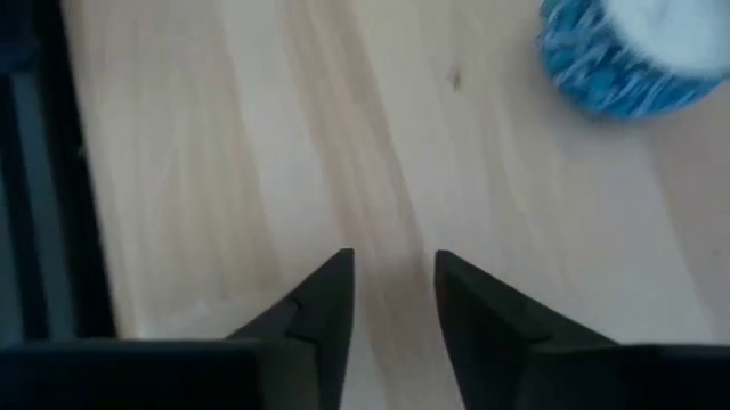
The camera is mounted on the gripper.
### Where should a robot be, right or left of the blue-patterned candle tin located at x=611, y=81, to pull it away from the side edge of the picture it's nearest?
left

### Which of left or right would make the claim 'the white filling isn't on the gripper's ___' a lie, judging by the camera view?
right

### If this photo were printed on thin paper, held up to a light and viewed from the back, on which side would the white filling be: right or left?
left

